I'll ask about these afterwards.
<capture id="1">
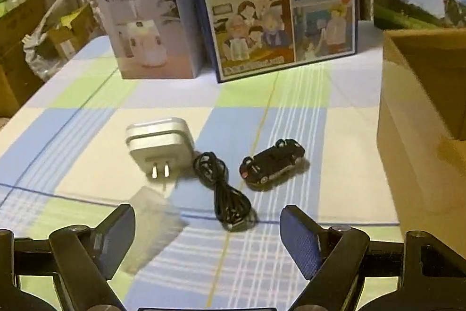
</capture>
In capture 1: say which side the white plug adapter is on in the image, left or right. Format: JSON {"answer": "left"}
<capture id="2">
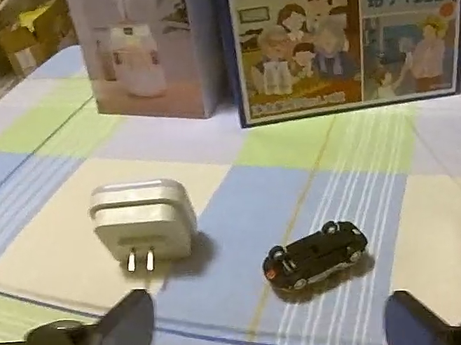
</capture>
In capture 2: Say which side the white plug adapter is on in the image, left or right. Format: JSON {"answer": "left"}
